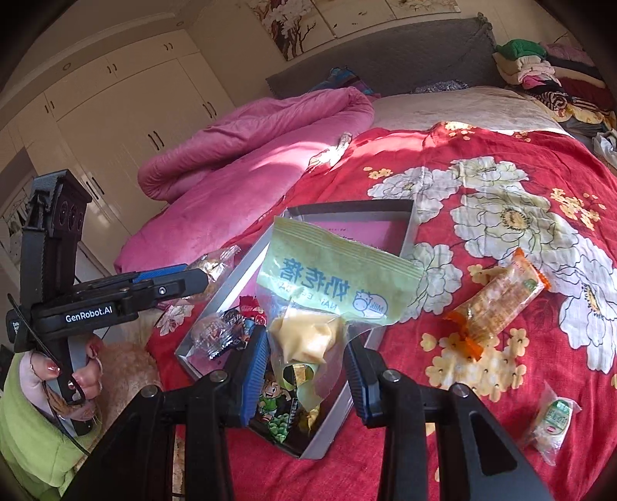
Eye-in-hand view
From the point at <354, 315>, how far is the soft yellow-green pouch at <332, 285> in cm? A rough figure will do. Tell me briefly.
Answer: Best guess: 2 centimetres.
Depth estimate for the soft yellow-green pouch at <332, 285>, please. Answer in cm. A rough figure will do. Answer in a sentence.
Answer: I'd say 12 centimetres.
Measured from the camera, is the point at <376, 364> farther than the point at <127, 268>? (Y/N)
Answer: N
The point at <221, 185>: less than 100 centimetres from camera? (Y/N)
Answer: Y
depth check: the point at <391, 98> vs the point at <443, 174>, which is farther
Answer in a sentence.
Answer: The point at <391, 98> is further.
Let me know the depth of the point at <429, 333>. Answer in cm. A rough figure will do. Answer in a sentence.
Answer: The depth is 18 centimetres.
